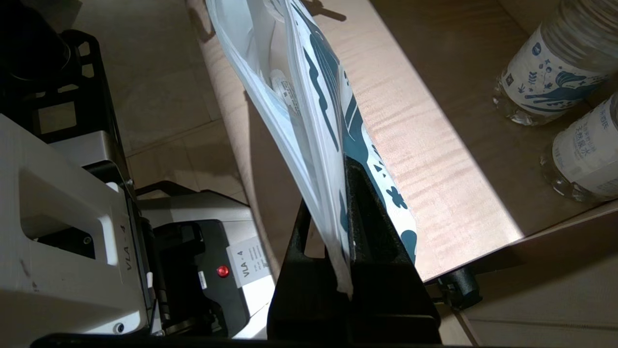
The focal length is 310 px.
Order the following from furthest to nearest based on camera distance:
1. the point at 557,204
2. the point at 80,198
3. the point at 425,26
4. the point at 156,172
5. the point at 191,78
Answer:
1. the point at 191,78
2. the point at 156,172
3. the point at 425,26
4. the point at 80,198
5. the point at 557,204

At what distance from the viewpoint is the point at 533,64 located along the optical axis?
26.1 cm

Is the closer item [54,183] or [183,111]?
[54,183]

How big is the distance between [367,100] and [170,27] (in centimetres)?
144.3

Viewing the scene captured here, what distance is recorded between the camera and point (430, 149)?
29.7cm

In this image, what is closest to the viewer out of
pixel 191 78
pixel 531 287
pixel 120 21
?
pixel 531 287

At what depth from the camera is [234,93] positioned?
32.5 cm

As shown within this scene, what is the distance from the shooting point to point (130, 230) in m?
0.415

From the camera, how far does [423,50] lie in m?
0.349

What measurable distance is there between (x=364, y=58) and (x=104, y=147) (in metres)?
0.377

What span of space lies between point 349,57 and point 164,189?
70.4 cm

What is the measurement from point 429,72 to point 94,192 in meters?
0.400

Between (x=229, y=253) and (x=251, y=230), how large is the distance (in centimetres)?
7.7

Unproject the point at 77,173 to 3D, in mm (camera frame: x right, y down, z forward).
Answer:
(-248, 2, 327)

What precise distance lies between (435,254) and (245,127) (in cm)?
20.9

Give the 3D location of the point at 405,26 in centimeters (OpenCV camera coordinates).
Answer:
(11.0, -16.9, 36.4)

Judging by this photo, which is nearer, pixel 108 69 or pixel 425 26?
pixel 425 26

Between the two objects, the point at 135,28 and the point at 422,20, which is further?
the point at 135,28

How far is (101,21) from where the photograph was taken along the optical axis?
1.457m

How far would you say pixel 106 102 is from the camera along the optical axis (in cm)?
48.6

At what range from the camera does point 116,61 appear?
1355 millimetres

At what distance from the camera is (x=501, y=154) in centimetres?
29.7

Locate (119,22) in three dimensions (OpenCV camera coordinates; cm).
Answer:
(-89.8, -69.7, 145.3)
